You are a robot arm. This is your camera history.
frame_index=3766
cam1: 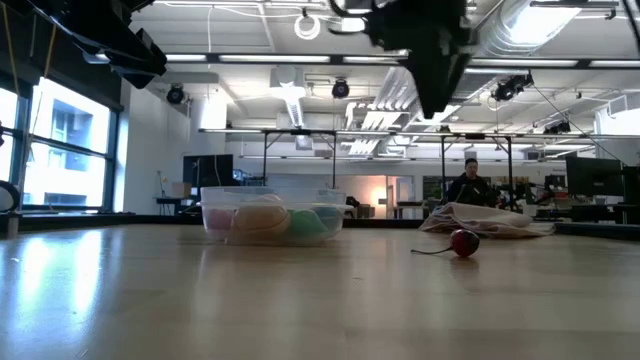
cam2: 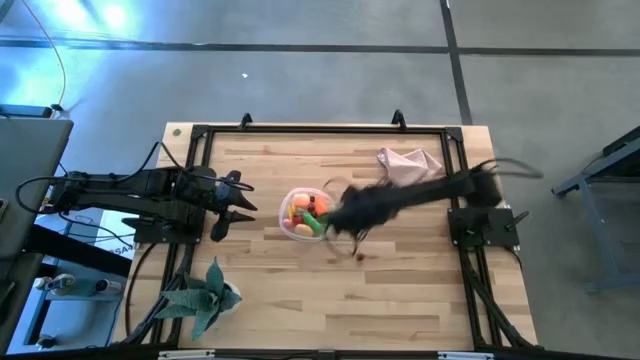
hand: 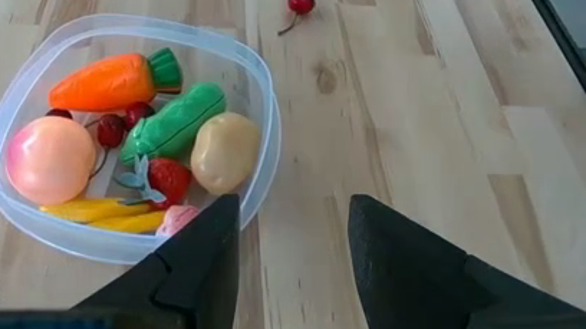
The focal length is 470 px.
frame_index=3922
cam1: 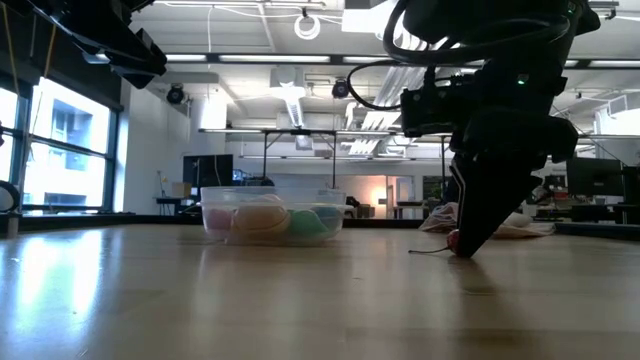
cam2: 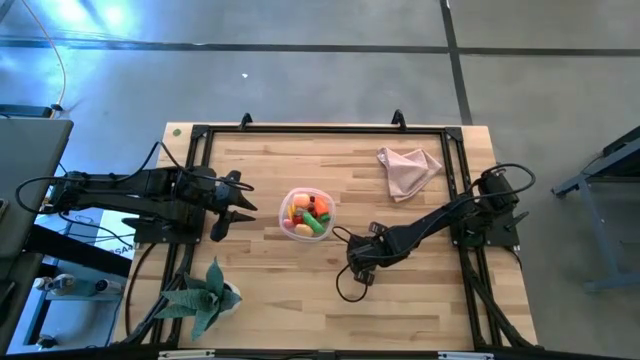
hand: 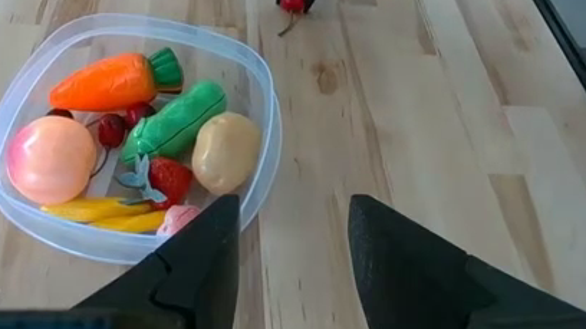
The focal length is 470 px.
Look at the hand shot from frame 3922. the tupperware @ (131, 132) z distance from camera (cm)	30.9
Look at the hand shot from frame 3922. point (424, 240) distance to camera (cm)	8.3
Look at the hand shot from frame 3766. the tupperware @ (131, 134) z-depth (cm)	30.7
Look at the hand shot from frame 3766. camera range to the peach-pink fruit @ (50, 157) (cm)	26.9
